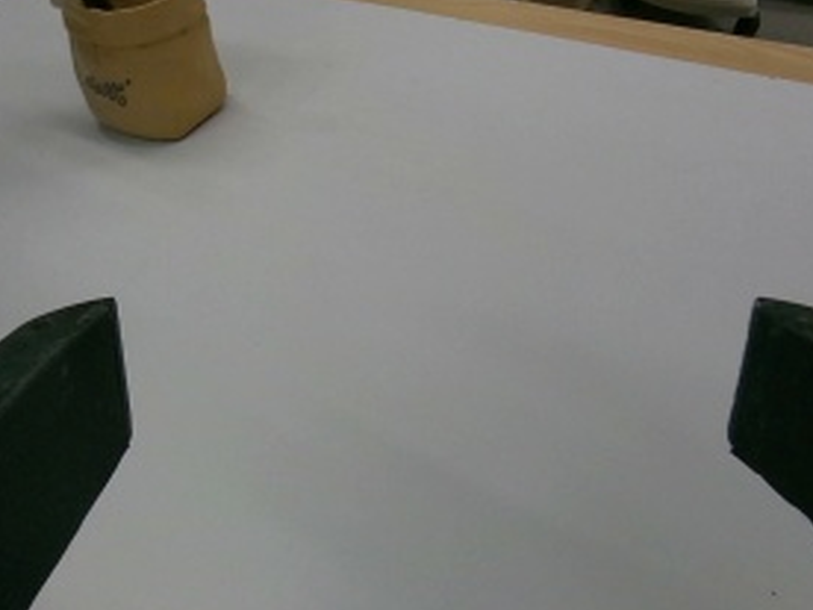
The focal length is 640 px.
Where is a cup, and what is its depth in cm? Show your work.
Location: (148, 66)
Endpoints: (74, 70), (211, 34)
Size in pixels = √((211 - 74)² + (70 - 34)²) = 142 px
True size ≈ 7.8 cm
Depth = focal length × true size / size in pixels = 640 × 7.8 / 142 = 35.2 cm
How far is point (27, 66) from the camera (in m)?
0.46
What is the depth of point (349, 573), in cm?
18.7
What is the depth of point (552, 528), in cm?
19.2
